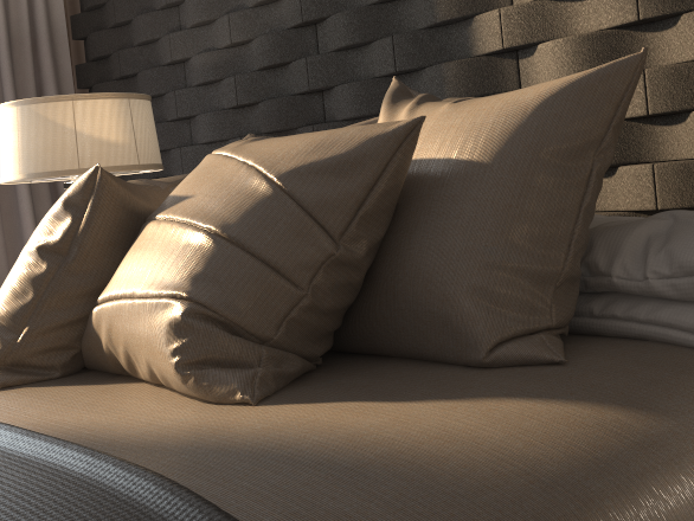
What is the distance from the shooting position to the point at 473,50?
2.53 meters

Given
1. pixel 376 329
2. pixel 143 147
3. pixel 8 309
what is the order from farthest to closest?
1. pixel 143 147
2. pixel 8 309
3. pixel 376 329

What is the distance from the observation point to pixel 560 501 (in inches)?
43.5

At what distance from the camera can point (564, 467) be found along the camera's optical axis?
1.17m

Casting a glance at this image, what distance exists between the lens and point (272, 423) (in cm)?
137

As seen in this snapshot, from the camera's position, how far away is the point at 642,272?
1654 mm

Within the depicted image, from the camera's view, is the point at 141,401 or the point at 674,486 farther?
the point at 141,401

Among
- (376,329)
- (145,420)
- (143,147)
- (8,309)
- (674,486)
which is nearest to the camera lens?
(674,486)

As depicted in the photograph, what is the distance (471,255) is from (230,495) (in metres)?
0.62

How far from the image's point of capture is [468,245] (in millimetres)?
1601

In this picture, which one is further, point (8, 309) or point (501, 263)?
point (8, 309)

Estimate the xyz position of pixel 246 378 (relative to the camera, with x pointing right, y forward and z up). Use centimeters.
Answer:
(-14, 153, -17)

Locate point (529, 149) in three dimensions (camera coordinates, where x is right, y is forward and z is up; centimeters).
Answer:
(29, 162, 17)

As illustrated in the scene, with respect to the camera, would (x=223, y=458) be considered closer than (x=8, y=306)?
Yes

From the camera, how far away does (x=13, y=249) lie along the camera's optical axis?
4246 millimetres

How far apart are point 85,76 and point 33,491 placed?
337cm

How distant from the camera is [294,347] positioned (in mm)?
1634

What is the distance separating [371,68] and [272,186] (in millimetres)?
1302

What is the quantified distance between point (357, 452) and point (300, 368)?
423 mm

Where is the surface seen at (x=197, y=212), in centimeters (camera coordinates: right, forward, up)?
(-23, 168, 8)

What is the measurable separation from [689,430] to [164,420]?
699 millimetres

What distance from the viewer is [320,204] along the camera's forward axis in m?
1.62

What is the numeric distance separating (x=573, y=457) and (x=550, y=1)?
1404 millimetres
